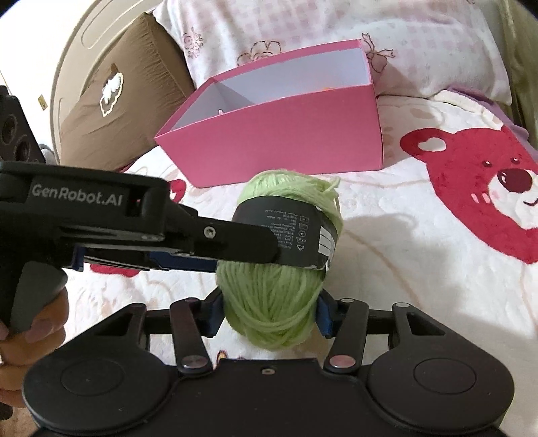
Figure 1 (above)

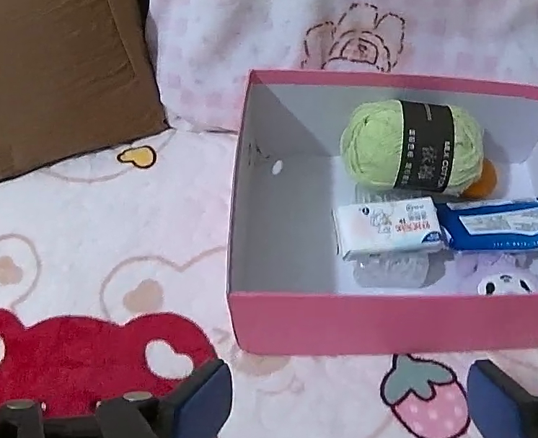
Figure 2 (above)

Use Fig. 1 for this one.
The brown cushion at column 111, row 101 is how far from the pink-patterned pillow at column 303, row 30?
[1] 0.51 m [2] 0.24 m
1
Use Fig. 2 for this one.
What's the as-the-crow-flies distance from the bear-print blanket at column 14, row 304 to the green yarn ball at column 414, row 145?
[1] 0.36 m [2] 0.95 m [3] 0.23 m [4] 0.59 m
1
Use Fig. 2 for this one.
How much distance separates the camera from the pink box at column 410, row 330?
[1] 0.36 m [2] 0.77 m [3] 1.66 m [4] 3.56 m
1
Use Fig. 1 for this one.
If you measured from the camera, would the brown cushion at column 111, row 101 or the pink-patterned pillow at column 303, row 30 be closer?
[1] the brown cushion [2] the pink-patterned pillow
2
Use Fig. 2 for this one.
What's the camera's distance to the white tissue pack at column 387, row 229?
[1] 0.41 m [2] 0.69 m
1
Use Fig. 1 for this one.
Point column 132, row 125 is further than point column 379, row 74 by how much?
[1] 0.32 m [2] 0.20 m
2
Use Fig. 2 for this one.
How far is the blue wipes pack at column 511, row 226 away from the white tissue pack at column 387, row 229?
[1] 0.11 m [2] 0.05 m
1
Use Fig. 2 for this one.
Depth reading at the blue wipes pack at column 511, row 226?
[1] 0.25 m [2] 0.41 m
2
